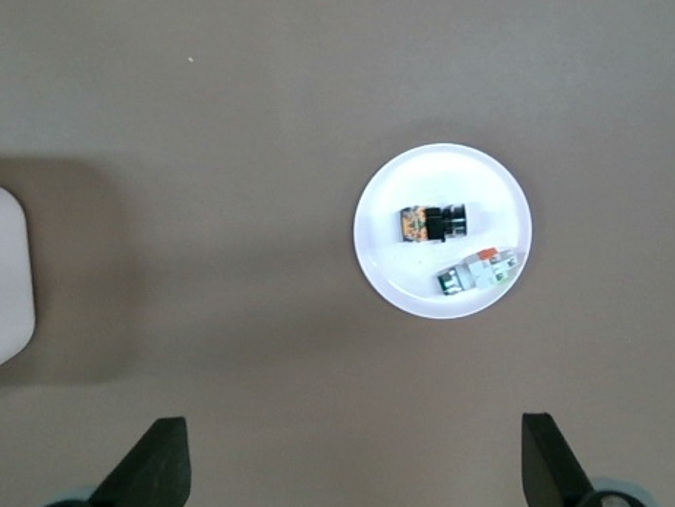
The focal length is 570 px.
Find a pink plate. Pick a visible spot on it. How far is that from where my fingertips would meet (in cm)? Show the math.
Where the fingertips would meet: at (354, 425), depth ≈ 16.4 cm
Pink plate: at (469, 181), depth ≈ 59.6 cm
Ahead = object depth - fingertip depth = 59.6 - 16.4 = 43.2 cm
Right of the fingertips ≈ 9.3 cm
Down from the fingertips ≈ -10.0 cm
Straight-line distance = √(ahead² + right² + down²) = √(43.2² + 9.3² + (-10.0)²) = 45.3 cm
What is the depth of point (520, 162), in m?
0.60
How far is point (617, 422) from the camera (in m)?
0.63
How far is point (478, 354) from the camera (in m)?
0.62
